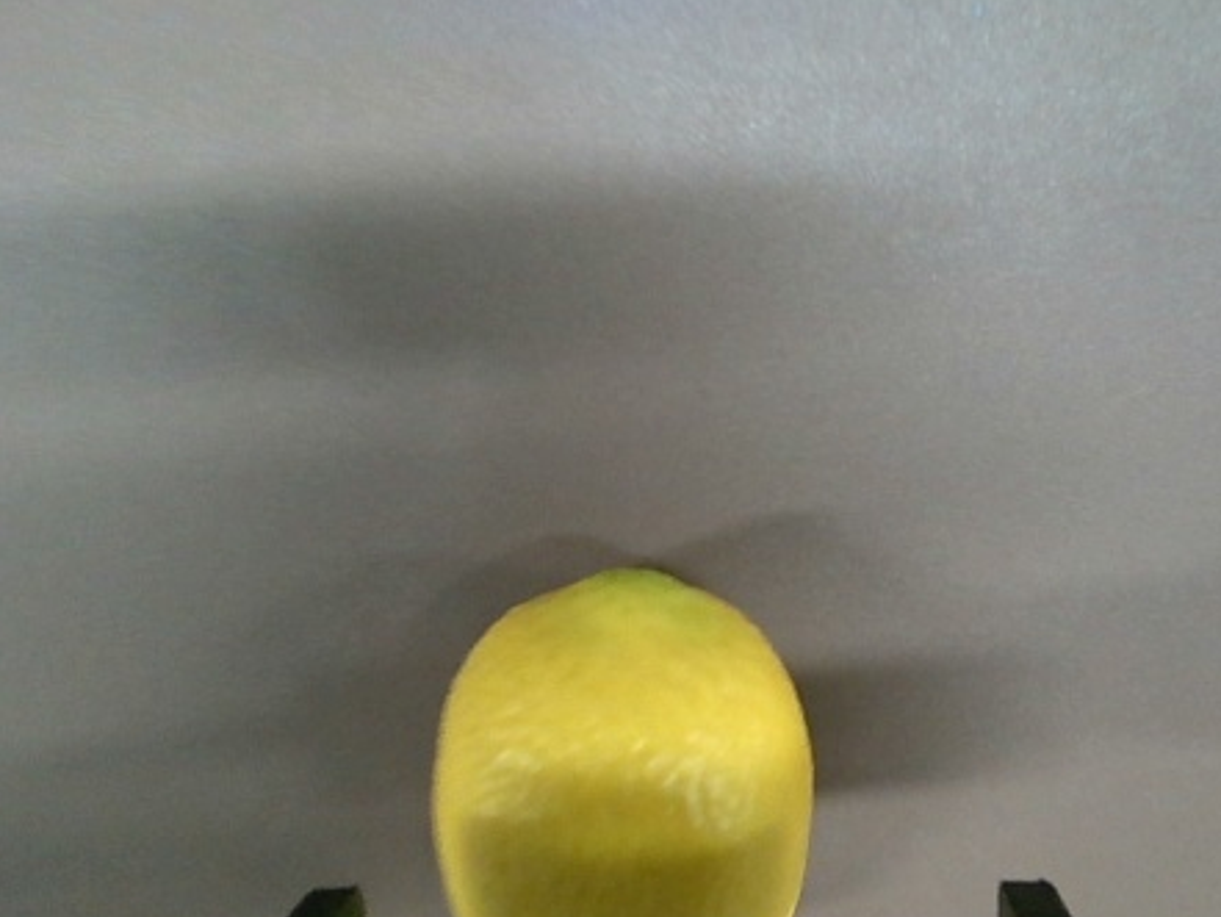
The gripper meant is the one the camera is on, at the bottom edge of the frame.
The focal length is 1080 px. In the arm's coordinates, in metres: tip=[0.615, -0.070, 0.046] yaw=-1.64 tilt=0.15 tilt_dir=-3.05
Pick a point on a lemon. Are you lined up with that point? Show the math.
Lemon: at (627, 804)
Going straight down, the gripper lands at: (686, 898)
Gap right in the picture ≈ -0.008 m
Gap up in the picture ≈ 0.023 m
Picture right, in the arm's axes = (cos(yaw), sin(yaw)) = (cos(-1.64), sin(-1.64)) = (-0.069, -0.998)
Picture up, in the arm's axes = (-sin(yaw), cos(yaw)) = (0.998, -0.069)
Move = gap right × picture right + gap up × picture up = -0.008 × (-0.069, -0.998) + 0.023 × (0.998, -0.069) = (0.024, 0.006) m
Goal = tip + move = (0.615, -0.070) + (0.024, 0.006) = (0.639, -0.064) m
Distance to move = √(0.024² + 0.006²) = 0.025 m
Lined up (within 0.02 m)? 0.025 ≥ 0.02, so no
